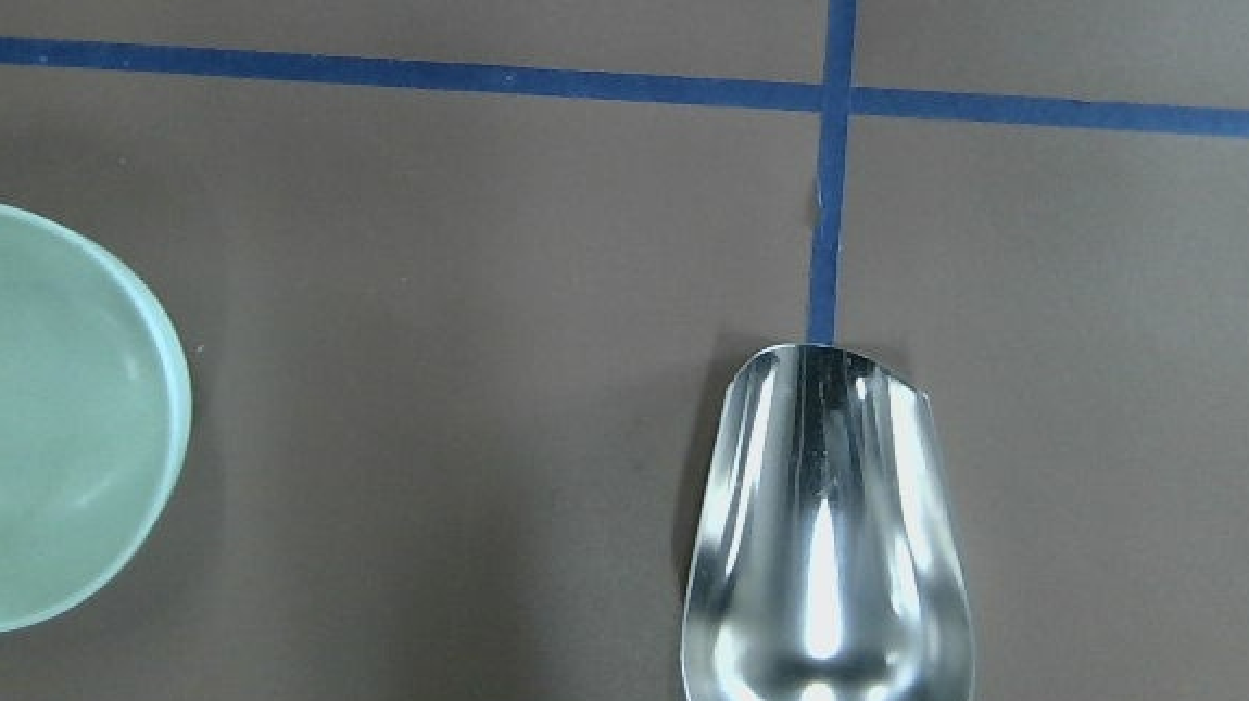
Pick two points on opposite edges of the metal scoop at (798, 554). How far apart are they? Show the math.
Actual size ≈ 9.1 cm
Edges: (691, 554), (956, 554)
Apparent size = 956 − 691 = 265 px
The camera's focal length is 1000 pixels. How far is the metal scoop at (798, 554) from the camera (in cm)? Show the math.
Distance from the camera = focal length × actual size / apparent size = 1000 × 9.1 / 265 = 34.3 cm
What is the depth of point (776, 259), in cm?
36.1
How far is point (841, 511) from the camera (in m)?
0.34
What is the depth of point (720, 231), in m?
0.36
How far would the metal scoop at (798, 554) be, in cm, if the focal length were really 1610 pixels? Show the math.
Distance from the camera = focal length × actual size / apparent size = 1610 × 9.1 / 265 = 55.3 cm
